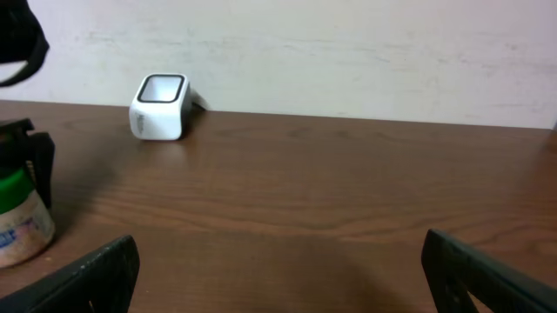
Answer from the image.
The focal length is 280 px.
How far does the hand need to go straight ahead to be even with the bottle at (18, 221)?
0.135 metres.
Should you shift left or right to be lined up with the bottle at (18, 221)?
Left.
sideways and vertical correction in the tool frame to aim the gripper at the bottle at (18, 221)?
Left by 0.237 metres; down by 0.090 metres.
